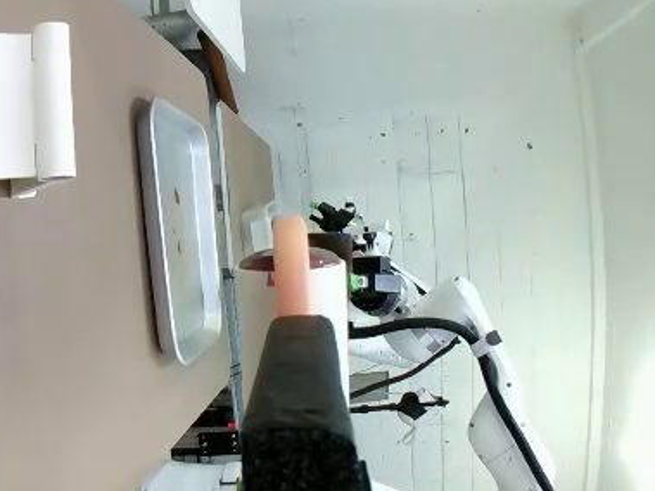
Query: How far does the spot at pixel (512, 51) lie from the point of view of this shot?
A) 0.9 m
B) 3.7 m
C) 1.9 m
Result: B
Query: How far does the spot at pixel (368, 2) lie from the point of view of this shot?
A) 5.6 m
B) 2.3 m
C) 3.6 m
Result: C
Query: How far does the spot at pixel (291, 151) lie from the point of view of this shot?
A) 8.2 m
B) 3.9 m
Result: B
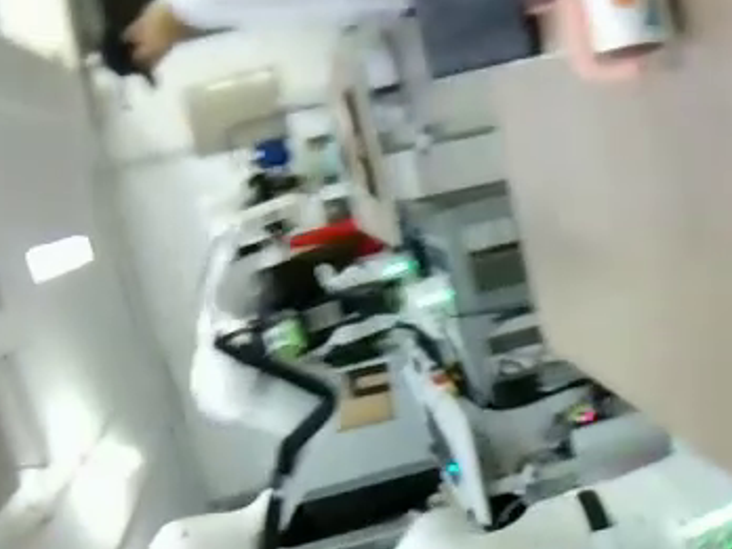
Query: How far does the spot at pixel (85, 255) lie from the point of view of this shot?
A) 8.2 m
B) 5.0 m
Result: B
Query: How far does the spot at pixel (5, 514) lie from the point of view of this shot?
A) 2.8 m
B) 0.5 m
C) 1.6 m
D) 0.9 m
Result: A
Query: How far does the spot at pixel (360, 482) lie from the point of view of this shot?
A) 6.0 m
B) 10.8 m
C) 19.3 m
D) 3.3 m
Result: A
